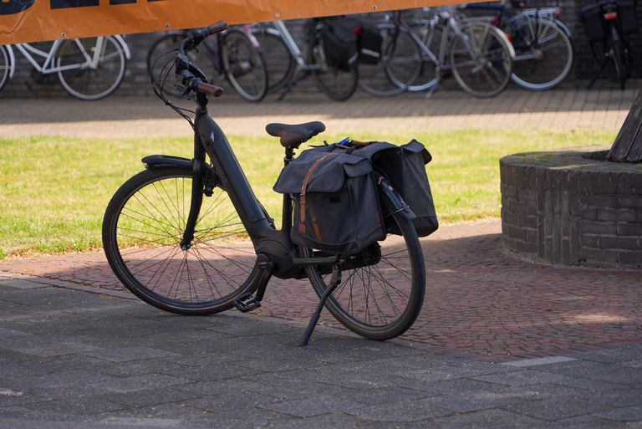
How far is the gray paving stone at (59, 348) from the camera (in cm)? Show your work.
Edges: (8, 349), (99, 349)
True span ≈ 38.7 cm
Apparent span = 99 − 8 = 91 px
Focal length ≈ 2410 px
Depth = focal length × true span / apparent span = 2410 × 38.7 / 91 = 1024.9 cm
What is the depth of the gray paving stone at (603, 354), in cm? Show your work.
Edges: (577, 358), (641, 350)
True span ≈ 26.2 cm
Apparent span = √((641 − 577)² + (358 − 350)²) = 64 px
Depth = focal length × true span / apparent span = 2410 × 26.2 / 64 = 986.6 cm
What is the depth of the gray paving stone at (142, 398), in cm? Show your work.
Edges: (105, 401), (190, 393)
True span ≈ 30.9 cm
Apparent span = √((190 − 105)² + (401 − 393)²) = 85 px
Depth = focal length × true span / apparent span = 2410 × 30.9 / 85 = 876.1 cm
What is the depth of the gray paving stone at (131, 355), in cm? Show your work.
Edges: (93, 356), (169, 352)
True span ≈ 31.8 cm
Apparent span = √((169 − 93)² + (356 − 352)²) = 76 px
Depth = focal length × true span / apparent span = 2410 × 31.8 / 76 = 1008.4 cm
